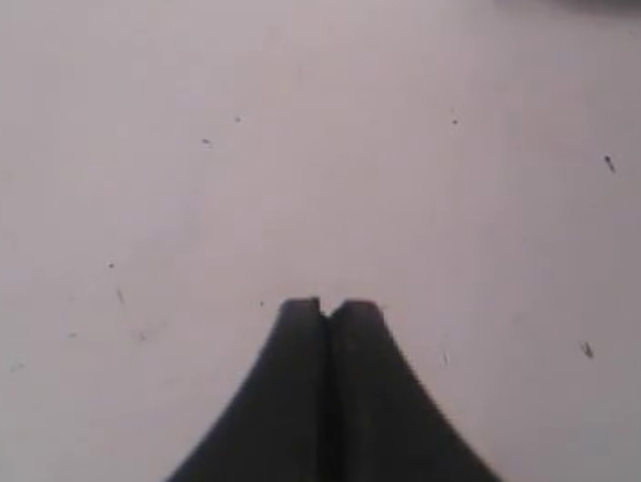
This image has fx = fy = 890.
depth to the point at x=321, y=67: 32 cm
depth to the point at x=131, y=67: 32 cm
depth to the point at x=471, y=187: 28 cm
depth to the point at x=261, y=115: 30 cm
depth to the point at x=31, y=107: 30 cm
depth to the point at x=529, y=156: 29 cm
